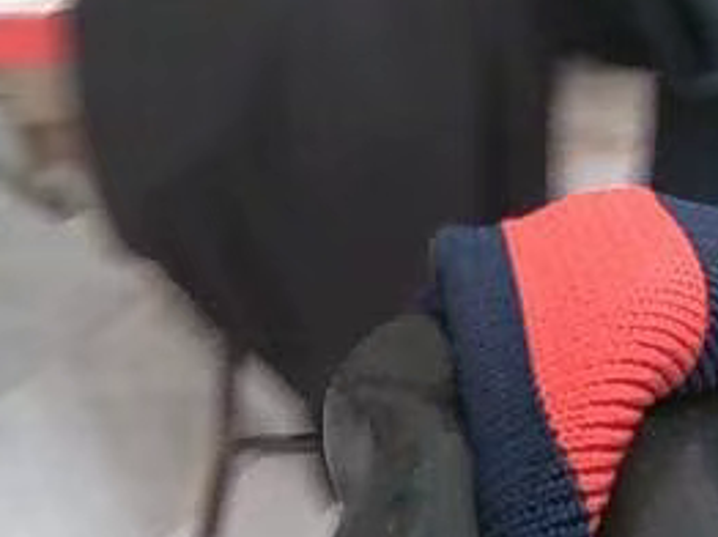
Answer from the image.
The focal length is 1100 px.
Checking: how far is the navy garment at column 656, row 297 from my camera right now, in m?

The camera sees the navy garment at column 656, row 297 at a depth of 0.076 metres.

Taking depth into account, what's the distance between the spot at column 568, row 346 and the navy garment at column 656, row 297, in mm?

The straight-line distance between the spot at column 568, row 346 and the navy garment at column 656, row 297 is 8 millimetres.

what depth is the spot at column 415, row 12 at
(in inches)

The camera sees the spot at column 415, row 12 at a depth of 9.8 inches.

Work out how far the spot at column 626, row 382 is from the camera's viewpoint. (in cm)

The spot at column 626, row 382 sits 7.2 centimetres from the camera.

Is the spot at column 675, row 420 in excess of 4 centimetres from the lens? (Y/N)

Y

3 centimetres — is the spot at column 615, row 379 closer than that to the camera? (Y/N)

N

